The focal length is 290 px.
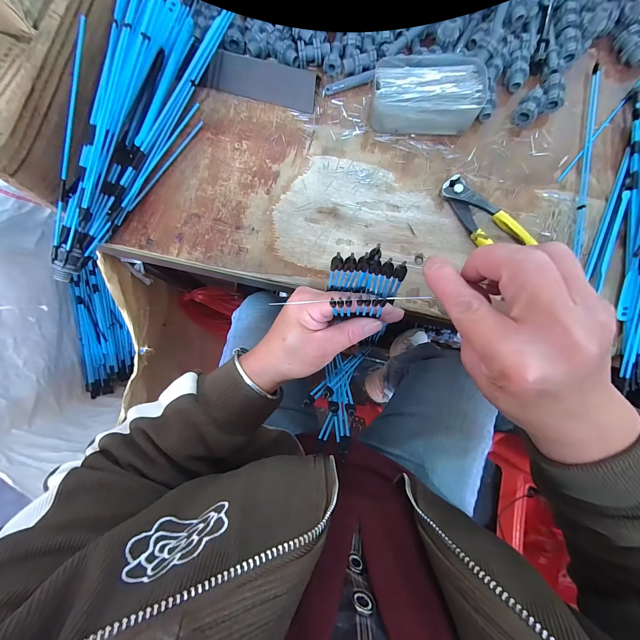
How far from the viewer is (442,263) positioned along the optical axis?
6.47 inches

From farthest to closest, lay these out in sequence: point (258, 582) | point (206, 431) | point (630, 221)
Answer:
point (630, 221), point (206, 431), point (258, 582)

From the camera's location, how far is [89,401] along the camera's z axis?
0.628 meters

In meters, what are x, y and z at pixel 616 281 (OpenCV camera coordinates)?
(0.315, -0.042, 0.307)

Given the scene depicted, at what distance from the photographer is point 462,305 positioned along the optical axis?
14.9cm

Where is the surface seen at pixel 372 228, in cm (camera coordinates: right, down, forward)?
(5.9, -10.2, 32.1)

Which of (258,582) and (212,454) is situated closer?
(258,582)

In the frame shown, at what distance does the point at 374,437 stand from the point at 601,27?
23.42 inches

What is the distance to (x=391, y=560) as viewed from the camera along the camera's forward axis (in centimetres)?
15.9

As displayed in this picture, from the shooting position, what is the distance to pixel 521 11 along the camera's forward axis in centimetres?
32.5

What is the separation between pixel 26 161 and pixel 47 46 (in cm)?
10.5

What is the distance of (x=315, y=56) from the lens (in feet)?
1.121

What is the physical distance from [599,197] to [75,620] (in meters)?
0.534

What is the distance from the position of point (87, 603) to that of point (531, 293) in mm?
235

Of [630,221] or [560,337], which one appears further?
[630,221]

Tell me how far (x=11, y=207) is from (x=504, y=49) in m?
0.776

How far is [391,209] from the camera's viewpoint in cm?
32.6

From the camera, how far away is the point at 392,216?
1.063 feet

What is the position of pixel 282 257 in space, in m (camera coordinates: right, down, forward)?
(-0.041, -0.068, 0.315)

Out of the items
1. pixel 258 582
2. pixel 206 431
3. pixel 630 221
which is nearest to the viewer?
pixel 258 582

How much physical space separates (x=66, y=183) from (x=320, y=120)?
0.277m

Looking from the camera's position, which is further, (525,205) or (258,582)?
(525,205)

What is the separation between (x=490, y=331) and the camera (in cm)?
14.0
